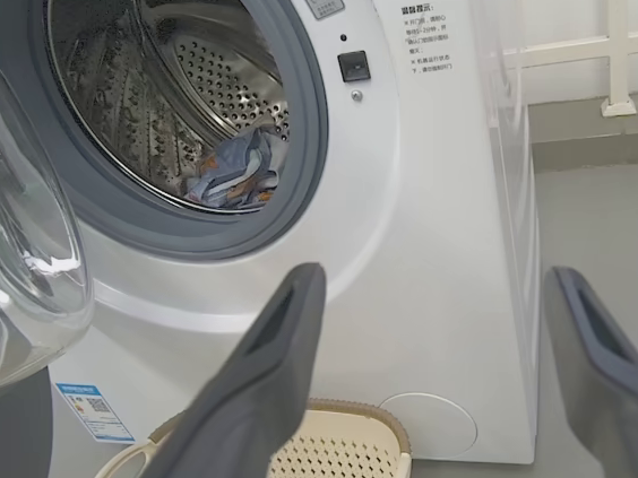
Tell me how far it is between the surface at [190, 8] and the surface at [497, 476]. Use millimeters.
677

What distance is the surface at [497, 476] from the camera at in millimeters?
571

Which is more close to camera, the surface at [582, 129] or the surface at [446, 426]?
surface at [446, 426]

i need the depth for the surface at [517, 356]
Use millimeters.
476

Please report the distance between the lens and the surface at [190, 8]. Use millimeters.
745

